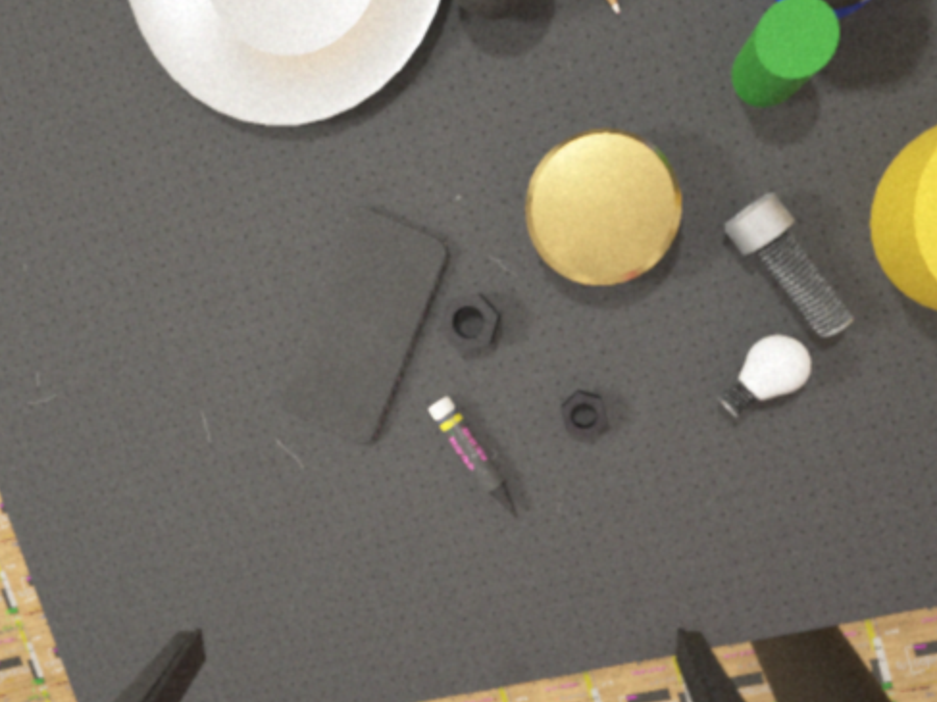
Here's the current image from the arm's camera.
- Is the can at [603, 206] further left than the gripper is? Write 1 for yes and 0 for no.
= 0
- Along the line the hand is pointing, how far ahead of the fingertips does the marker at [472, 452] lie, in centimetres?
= 25.7
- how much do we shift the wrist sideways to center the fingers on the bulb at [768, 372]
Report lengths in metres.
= 0.161 right
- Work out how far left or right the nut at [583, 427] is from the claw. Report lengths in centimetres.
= 6.6 right
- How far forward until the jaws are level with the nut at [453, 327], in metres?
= 0.267
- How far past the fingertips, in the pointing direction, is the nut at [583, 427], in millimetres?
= 252
